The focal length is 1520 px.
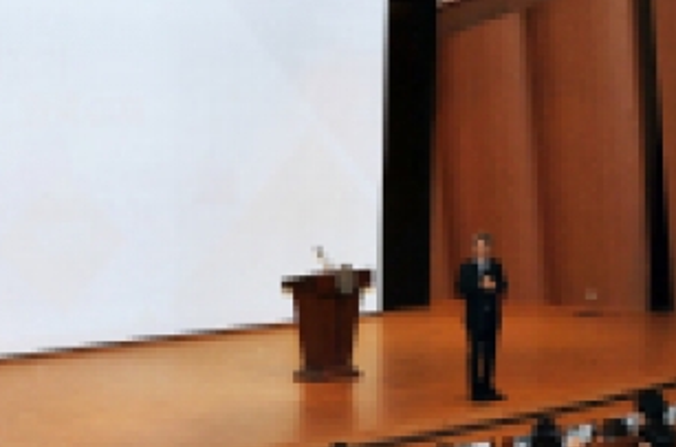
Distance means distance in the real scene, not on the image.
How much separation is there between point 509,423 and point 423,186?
28.6ft

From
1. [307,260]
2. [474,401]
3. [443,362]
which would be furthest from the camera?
[307,260]

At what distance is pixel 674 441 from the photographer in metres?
7.03

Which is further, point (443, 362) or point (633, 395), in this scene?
point (443, 362)

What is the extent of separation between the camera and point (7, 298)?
13910mm

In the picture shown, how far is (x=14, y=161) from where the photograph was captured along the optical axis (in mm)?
13853

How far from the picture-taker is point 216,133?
1532cm

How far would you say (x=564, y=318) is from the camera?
17.0 meters

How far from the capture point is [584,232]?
59.8 feet

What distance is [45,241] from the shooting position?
14.1 metres

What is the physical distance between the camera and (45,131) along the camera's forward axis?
14032mm

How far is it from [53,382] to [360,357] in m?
2.81

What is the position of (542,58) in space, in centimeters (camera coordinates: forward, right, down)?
(1854, 251, -203)

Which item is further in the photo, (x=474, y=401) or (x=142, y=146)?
(x=142, y=146)

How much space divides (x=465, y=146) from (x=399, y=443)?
33.8 ft

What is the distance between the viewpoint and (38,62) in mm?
13940

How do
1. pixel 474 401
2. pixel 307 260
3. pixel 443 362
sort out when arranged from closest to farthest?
pixel 474 401, pixel 443 362, pixel 307 260

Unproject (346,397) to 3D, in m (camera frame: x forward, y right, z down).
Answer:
(11.41, 0.07, 1.30)

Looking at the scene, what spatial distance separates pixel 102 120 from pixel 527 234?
21.4ft

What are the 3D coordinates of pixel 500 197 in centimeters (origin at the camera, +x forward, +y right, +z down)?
(1931, 208, -34)

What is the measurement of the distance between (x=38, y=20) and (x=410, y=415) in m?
5.61

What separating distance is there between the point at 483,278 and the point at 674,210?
7065mm
